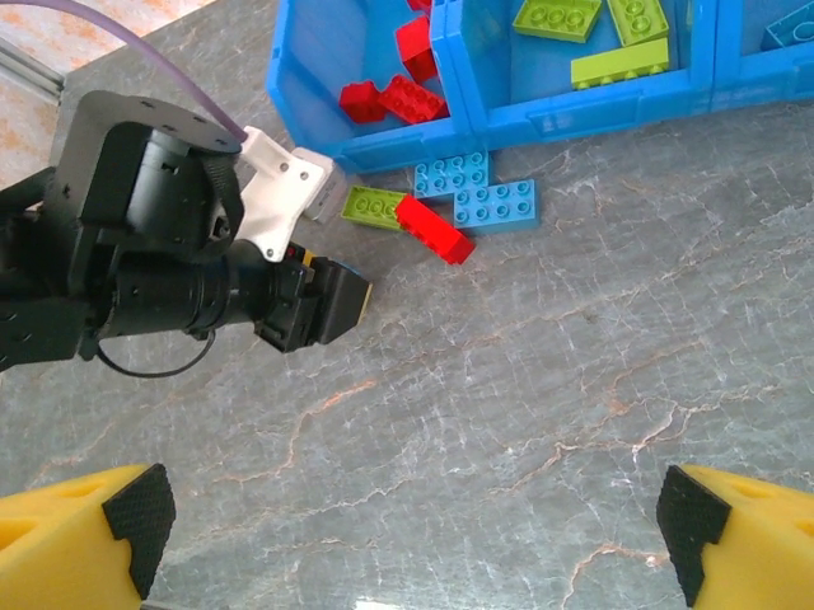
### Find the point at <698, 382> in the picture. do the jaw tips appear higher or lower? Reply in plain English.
In the picture, the jaw tips appear lower than the point at <698, 382>.

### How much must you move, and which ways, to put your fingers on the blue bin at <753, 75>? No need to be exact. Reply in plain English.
Shift 20 cm right, 7 cm up and 25 cm forward.

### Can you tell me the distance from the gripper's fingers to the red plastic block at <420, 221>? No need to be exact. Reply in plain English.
The red plastic block at <420, 221> is 31 cm away.

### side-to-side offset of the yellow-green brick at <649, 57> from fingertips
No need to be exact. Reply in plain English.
16 cm right, approximately.

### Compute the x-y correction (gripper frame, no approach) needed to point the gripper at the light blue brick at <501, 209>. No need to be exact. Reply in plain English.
Aligning the claw with the light blue brick at <501, 209> in the end effector's frame takes 7 cm right and 3 cm down.

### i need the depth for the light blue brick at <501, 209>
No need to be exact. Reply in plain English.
38 cm or so.

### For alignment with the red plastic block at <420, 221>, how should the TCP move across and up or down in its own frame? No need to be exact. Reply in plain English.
To center the red plastic block at <420, 221> on the tool axis, the gripper moves 1 cm right and 4 cm down.

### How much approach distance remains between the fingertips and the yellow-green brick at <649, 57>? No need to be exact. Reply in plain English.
31 cm from the fingertips.

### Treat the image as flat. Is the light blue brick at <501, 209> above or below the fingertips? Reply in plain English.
The light blue brick at <501, 209> appears above the fingertips in the image.

